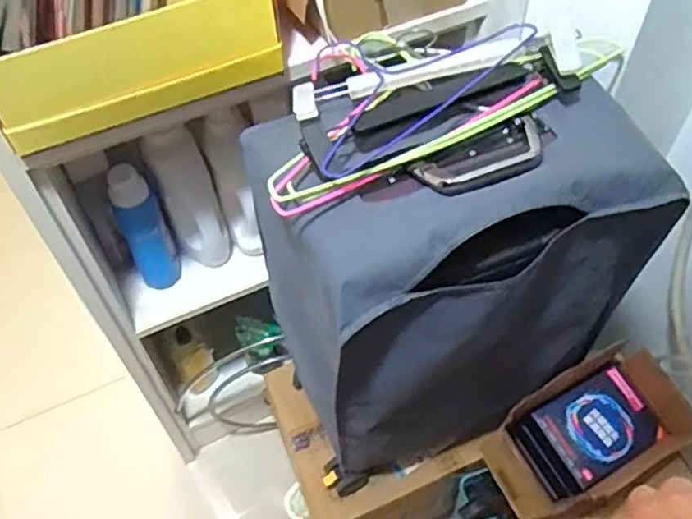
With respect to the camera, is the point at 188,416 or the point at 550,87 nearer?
the point at 550,87

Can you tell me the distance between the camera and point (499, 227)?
0.609m

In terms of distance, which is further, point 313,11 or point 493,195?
point 313,11

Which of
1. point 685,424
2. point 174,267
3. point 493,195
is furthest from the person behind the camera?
point 174,267

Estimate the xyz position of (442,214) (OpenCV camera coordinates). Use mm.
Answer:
(90, -42, 615)

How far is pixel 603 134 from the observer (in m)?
0.672

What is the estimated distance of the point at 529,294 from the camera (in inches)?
28.00

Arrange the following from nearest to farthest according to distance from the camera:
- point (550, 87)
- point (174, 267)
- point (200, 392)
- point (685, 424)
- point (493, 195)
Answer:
point (493, 195) → point (550, 87) → point (685, 424) → point (174, 267) → point (200, 392)

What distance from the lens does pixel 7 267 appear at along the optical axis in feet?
5.671

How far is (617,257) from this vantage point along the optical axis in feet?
2.392

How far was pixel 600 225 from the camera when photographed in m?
0.662

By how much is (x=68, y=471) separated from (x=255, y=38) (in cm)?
118.2

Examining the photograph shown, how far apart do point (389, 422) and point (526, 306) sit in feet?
0.772

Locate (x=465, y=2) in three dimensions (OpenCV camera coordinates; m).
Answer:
(0.152, -0.326, 0.835)

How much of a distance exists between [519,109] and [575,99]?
0.219 ft

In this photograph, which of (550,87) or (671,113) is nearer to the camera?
(550,87)

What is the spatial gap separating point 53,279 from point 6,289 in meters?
0.128

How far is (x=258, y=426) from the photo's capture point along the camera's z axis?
1.444 metres

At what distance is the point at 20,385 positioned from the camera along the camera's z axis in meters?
1.538

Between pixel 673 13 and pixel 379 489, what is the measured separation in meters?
0.765

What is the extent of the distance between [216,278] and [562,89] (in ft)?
2.072

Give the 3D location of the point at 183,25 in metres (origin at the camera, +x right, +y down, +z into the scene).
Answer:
(-0.166, -0.239, 0.663)

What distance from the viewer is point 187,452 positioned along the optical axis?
1.365 meters
